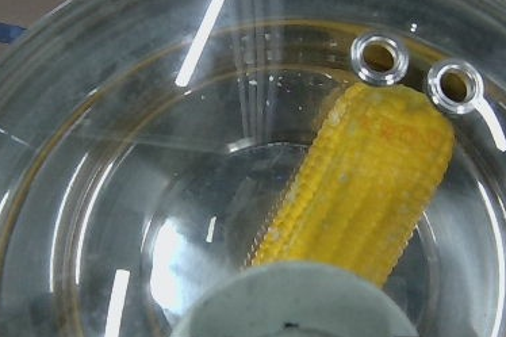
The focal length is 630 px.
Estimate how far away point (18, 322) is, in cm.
23.0
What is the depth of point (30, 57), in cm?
20.4
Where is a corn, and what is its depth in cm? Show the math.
Pixel: (368, 173)
Edge pixels: (304, 160), (417, 223)
Apparent size = √((417 - 304)² + (223 - 160)²) = 129 px
True size ≈ 4.8 cm
Depth = focal length × true size / apparent size = 630 × 4.8 / 129 = 23.4 cm
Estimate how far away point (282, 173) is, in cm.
29.1
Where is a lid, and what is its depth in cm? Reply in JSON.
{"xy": [83, 228], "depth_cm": 26.3}
